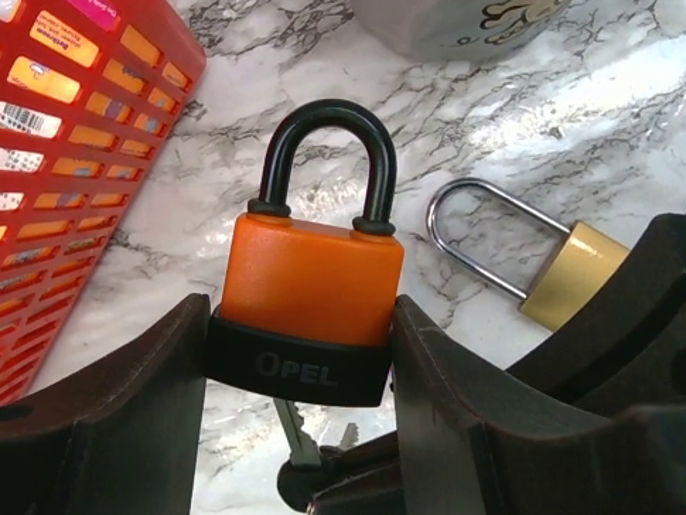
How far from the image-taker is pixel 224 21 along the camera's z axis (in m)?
0.31

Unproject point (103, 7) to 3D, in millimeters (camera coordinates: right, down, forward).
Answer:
(-89, -93, 199)

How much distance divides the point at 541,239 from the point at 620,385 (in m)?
0.20

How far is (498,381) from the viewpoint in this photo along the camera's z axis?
8.9cm

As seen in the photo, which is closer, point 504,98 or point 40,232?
point 40,232

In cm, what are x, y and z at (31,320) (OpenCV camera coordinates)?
(-16.4, 3.3, 28.5)

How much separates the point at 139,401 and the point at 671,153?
0.980 ft

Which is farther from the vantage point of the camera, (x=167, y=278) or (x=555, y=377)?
(x=167, y=278)

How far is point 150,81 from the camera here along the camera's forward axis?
248 mm

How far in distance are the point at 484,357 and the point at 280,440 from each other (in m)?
0.13

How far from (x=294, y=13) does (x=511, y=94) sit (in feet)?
0.42

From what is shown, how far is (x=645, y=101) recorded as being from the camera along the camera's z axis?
290 mm

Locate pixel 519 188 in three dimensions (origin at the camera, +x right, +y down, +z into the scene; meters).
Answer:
(0.095, -0.037, 0.301)

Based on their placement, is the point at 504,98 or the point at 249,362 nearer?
the point at 249,362

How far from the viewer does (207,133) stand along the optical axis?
1.045 feet

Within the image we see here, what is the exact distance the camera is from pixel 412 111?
30.4 centimetres

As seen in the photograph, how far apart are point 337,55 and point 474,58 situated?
0.245ft

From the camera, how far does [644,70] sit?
28.9 centimetres

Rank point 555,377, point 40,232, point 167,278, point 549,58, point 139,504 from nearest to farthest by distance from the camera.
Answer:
point 139,504, point 555,377, point 40,232, point 549,58, point 167,278

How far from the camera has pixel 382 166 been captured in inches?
5.20

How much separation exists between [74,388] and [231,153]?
248mm

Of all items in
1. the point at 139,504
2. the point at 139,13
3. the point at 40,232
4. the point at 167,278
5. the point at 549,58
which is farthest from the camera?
the point at 167,278

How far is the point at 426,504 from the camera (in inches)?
3.51
